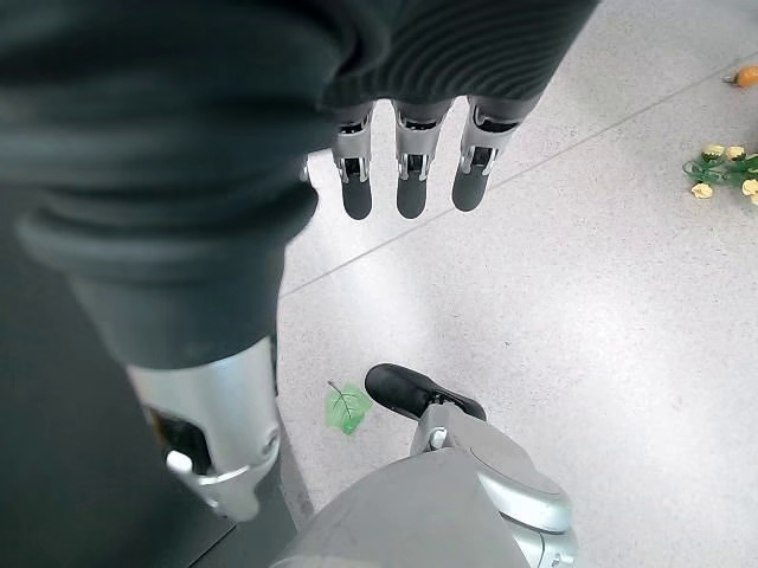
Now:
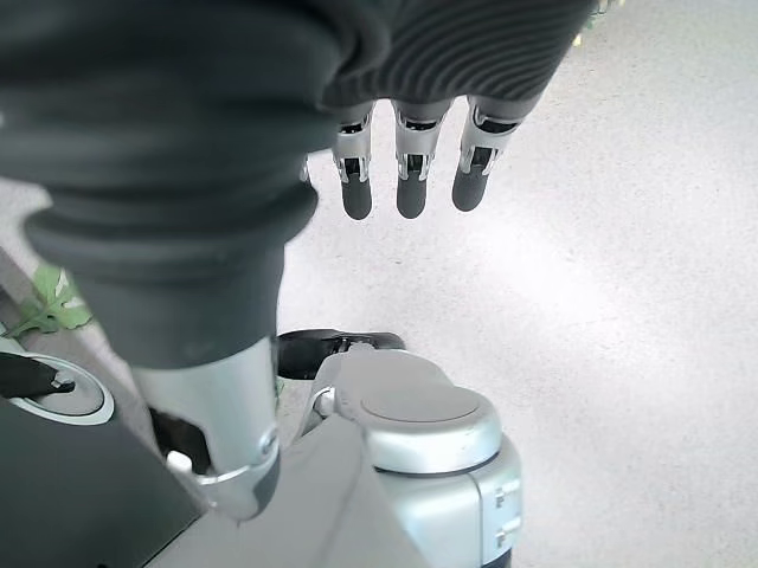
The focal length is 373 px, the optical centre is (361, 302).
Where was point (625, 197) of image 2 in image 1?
[756, 370]
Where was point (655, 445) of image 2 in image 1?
out of view
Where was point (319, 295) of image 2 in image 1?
[425, 343]
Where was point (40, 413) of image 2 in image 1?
hidden
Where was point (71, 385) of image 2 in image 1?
hidden
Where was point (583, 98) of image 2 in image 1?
[750, 258]
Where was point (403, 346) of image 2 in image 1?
[484, 420]
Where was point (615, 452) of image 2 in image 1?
out of view
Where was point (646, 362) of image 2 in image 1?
[709, 533]
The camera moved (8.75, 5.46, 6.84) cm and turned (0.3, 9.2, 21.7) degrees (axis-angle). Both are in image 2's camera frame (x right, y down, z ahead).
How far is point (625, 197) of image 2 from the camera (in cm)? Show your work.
Same point in image 1: (756, 370)
Lens distortion: small
Without the rotation = (756, 370) rotated by (-0.3, -9.2, -21.7) degrees = (645, 242)
Shift in y = 242 - 197 = 45 px
Pixels from centre = 242 - 302 = -60 px
Depth = (focal length * move down - pixels from centre * move ahead) / shift = (373 * 5.46 - (-60) * 6.84) / 45 = (2036.58 - (-410.4)) / 45 = 2446.98 / 45 = 54.4 cm
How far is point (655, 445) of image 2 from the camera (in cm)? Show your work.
Same point in image 1: out of view, so can't triangulate
Depth ~ 49.6 cm
